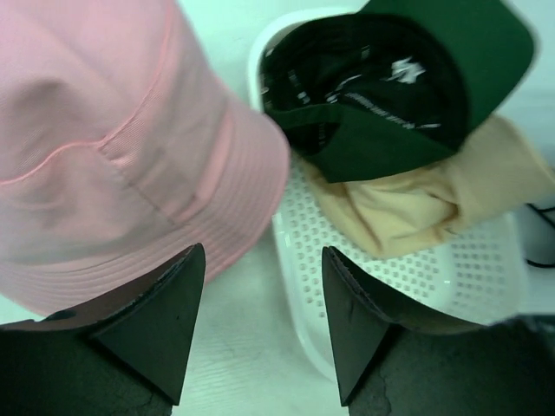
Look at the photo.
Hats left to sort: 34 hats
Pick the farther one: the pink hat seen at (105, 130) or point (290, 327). Point (290, 327)
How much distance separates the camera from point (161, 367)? 9 cm
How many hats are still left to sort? 34 hats
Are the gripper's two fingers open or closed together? Open
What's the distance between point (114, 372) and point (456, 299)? 40 cm
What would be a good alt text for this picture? A robot gripper hovers over a pale surface with a pink bucket hat beside a white basket holding a dark green cap and a beige fabric item.
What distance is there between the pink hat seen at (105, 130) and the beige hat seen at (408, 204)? 29 cm
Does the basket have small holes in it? Yes, it does.
